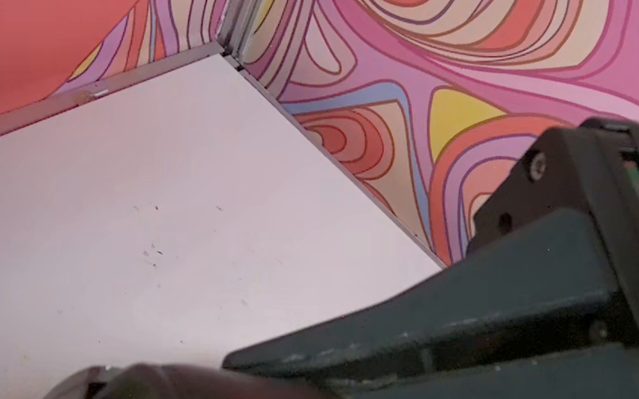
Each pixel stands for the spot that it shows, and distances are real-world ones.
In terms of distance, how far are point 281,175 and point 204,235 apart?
0.16 m

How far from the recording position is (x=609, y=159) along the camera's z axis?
126 mm

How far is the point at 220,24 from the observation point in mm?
856

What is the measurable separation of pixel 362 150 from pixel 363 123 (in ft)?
0.13

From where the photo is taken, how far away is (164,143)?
0.68 metres

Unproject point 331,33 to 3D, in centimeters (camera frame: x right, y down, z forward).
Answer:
(1.7, -20.7, 80.2)

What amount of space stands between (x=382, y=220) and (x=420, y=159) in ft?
0.33

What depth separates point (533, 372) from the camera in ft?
0.33

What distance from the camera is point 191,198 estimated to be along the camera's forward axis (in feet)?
2.10

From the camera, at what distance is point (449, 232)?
2.635 feet

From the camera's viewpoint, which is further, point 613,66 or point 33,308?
point 613,66

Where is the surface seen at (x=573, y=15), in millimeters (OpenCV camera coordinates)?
(274, -179, 630)

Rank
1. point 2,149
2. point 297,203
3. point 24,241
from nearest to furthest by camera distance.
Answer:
point 24,241 → point 2,149 → point 297,203

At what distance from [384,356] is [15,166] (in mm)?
559

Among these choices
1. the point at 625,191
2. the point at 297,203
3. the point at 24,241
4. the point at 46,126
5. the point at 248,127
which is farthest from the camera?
the point at 248,127

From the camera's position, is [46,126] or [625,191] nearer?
[625,191]

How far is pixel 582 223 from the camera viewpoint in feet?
0.38

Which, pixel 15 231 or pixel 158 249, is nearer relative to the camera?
pixel 15 231

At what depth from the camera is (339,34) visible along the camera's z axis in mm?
795

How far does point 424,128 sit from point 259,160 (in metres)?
0.23

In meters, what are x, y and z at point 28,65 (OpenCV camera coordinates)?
(-0.305, -0.126, 0.606)

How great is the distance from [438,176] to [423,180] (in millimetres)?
26

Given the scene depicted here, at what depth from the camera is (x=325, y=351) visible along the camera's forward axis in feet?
0.34
